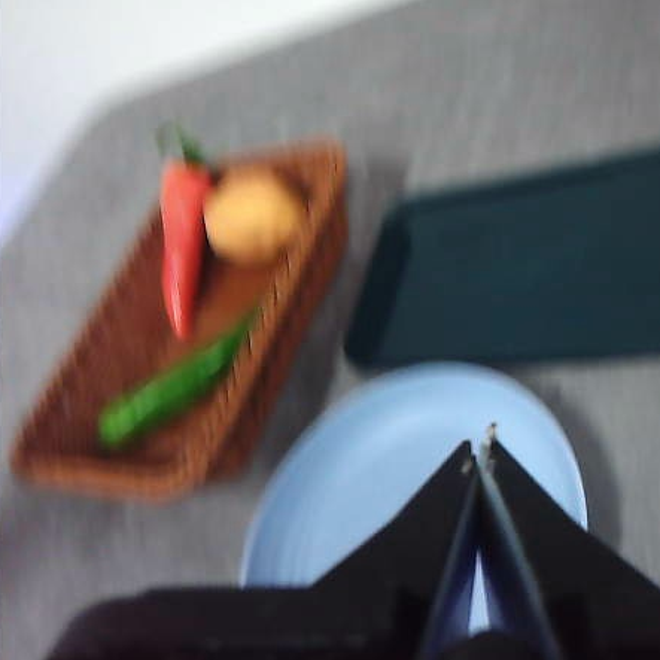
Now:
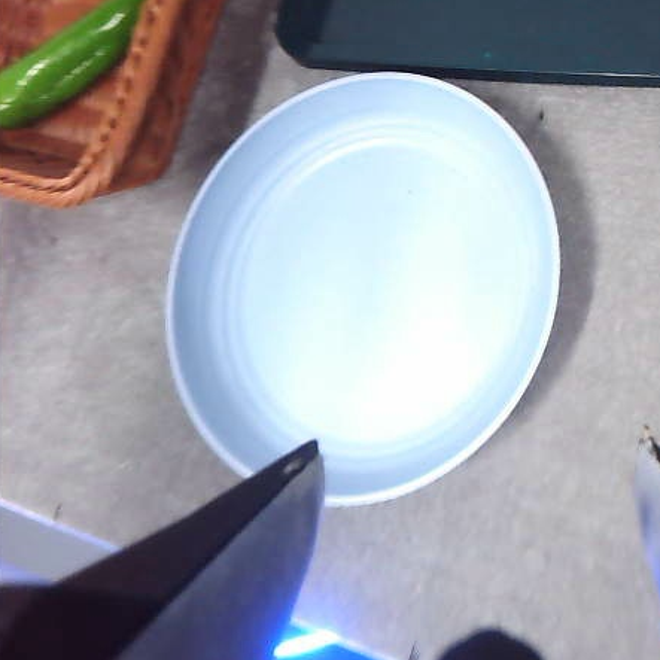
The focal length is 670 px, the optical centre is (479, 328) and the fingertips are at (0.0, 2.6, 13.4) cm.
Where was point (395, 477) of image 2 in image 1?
out of view
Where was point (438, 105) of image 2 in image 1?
[473, 385]
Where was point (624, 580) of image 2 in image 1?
out of view
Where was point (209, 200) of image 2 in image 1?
[284, 478]
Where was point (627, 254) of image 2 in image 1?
[647, 493]
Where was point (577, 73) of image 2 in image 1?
[584, 354]
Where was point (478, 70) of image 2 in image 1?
[504, 358]
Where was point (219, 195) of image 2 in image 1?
[294, 473]
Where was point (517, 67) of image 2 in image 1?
[535, 354]
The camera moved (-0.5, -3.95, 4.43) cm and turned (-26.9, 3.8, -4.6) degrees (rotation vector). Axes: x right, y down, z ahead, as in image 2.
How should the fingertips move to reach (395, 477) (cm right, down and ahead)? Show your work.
In image 1: out of view, so can't triangulate
Depth by eye ≈ 28.6 cm
Right of the camera = (x − centre x) × depth / focal length = (395 − 479) × 28.6 / 670 = -3.6 cm
Down from the camera = (y − centre y) × depth / focal length = (477 − 328) × 28.6 / 670 = 6.4 cm
From the fingertips = (right, down, depth) − fingertips = (-3.6, 6.4, 28.6) − (0.0, 2.6, 13.4) = (-3.6, 3.8, 15.2) cm
Between the fingers? no
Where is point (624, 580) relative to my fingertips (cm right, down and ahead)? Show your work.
In image 1: out of view, so can't triangulate
Depth by eye ≈ 27.1 cm
Right of the camera = (x − centre x) × depth / focal length = (624 − 479) × 27.1 / 670 = 5.9 cm
Down from the camera = (y − centre y) × depth / focal length = (580 − 328) × 27.1 / 670 = 10.2 cm
From the fingertips = (right, down, depth) − fingertips = (5.9, 10.2, 27.1) − (0.0, 2.6, 13.4) = (5.9, 7.6, 13.7) cm
Between the fingers? no
